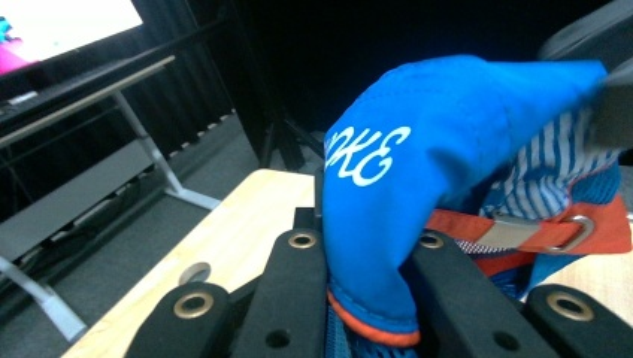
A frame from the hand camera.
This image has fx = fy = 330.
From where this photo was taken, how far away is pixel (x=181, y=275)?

approximately 0.481 m

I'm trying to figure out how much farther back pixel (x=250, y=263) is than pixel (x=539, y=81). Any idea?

approximately 0.379 m

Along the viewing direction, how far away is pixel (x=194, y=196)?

approximately 1.773 m

